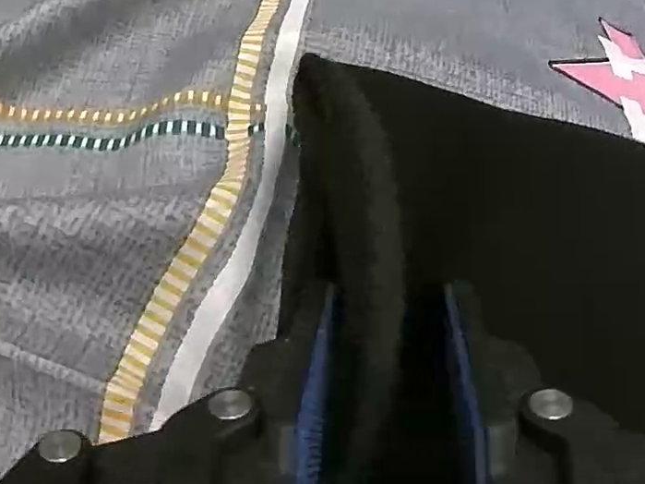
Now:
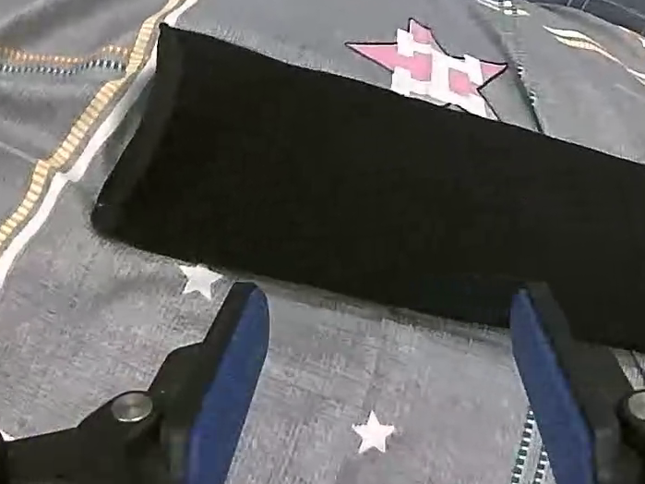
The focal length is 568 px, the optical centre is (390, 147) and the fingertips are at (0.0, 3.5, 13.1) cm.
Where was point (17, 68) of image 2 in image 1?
[12, 137]
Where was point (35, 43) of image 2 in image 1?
[43, 82]
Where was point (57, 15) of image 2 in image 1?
[78, 29]
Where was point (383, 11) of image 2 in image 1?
[565, 9]
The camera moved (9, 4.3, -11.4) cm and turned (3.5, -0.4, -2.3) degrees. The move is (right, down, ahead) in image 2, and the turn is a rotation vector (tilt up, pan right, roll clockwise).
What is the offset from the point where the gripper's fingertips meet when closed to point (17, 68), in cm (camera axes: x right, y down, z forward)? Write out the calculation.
Match in image 1: (12, 137)
Lens distortion: too large to triangulate
Depth ≈ 24.0 cm
Right of the camera ≈ -18.8 cm
Down from the camera ≈ -4.0 cm
From the fingertips = (right, down, depth) − fingertips = (-18.8, -4.0, 24.0) − (0.0, 3.5, 13.1) = (-18.8, -7.5, 10.9) cm
Between the fingers? no
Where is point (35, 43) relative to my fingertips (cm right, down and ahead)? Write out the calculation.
Match in image 1: (43, 82)
Lens distortion: too large to triangulate
Depth ≈ 25.5 cm
Right of the camera ≈ -18.8 cm
Down from the camera ≈ -5.5 cm
From the fingertips = (right, down, depth) − fingertips = (-18.8, -5.5, 25.5) − (0.0, 3.5, 13.1) = (-18.8, -9.0, 12.4) cm
Between the fingers? no
